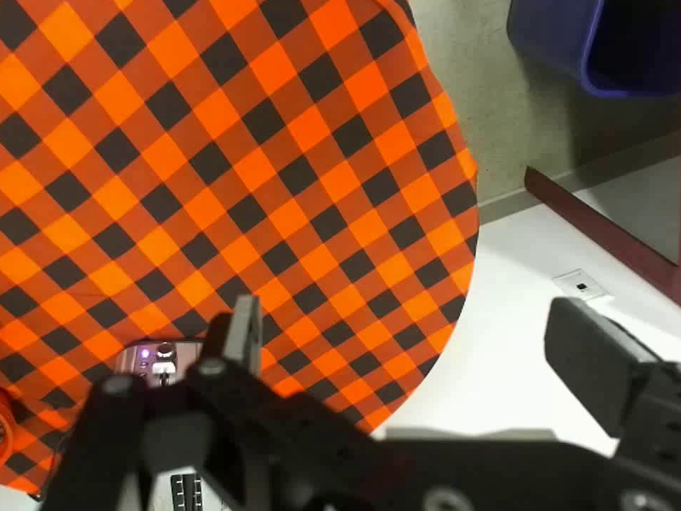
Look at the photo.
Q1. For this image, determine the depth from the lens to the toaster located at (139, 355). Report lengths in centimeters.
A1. 68

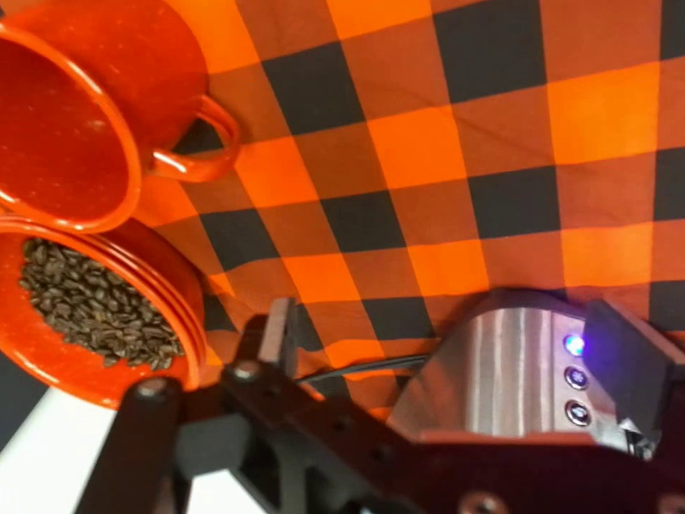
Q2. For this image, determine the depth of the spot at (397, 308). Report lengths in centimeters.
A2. 33

